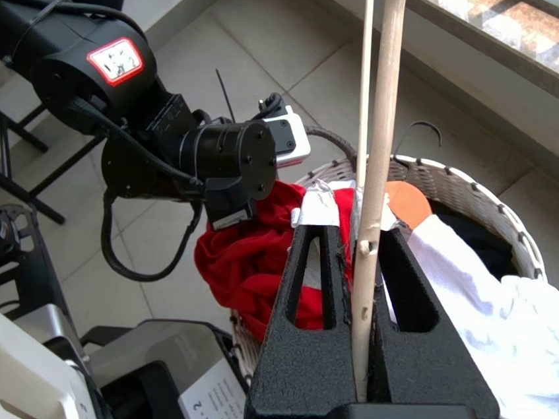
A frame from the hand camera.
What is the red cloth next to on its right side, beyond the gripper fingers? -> White cloth lies to the right of the red cloth, on the other side of the gripper.
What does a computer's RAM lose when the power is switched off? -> It loses the data stored in it, because ordinary RAM is volatile memory.
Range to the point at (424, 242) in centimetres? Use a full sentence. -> The distance between the camera and the point at (424, 242) comes out to 46.1 centimeters.
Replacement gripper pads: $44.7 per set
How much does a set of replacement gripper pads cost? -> A set of replacement gripper pads costs $44.7.
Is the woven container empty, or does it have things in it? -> It has things in it, including several pieces of cloth.
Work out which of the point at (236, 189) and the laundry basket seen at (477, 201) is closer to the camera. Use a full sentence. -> Of the laundry basket seen at (477, 201) and the point at (236, 189), the one nearer the lens is the point at (236, 189).
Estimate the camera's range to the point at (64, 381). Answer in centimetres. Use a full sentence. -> The depth at the point at (64, 381) is 46.7 centimeters.
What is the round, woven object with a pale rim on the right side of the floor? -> It is a basket.
